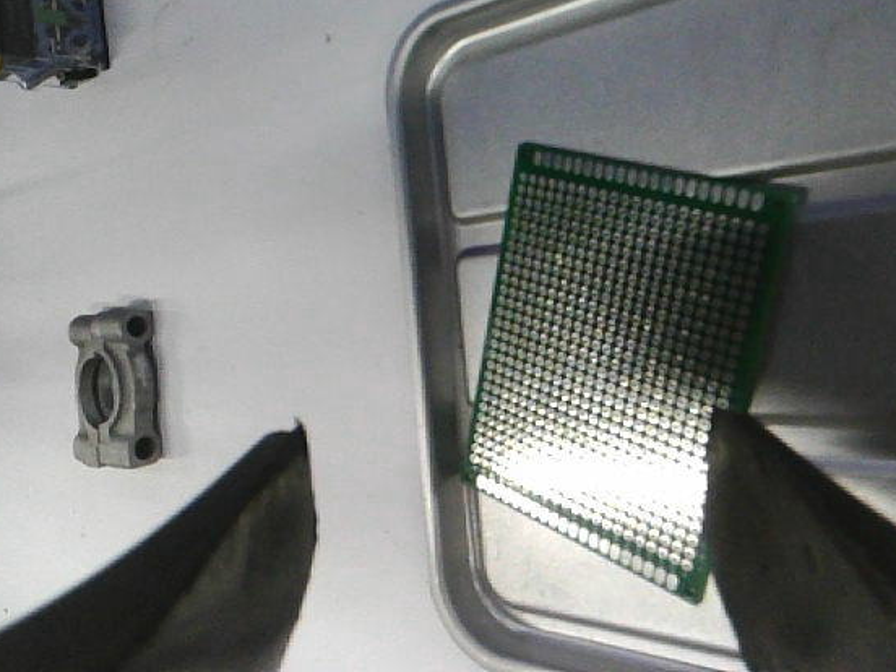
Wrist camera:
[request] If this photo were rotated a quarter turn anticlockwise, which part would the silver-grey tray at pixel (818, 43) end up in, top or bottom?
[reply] Top.
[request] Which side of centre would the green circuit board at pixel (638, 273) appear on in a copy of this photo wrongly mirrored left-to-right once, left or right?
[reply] Left.
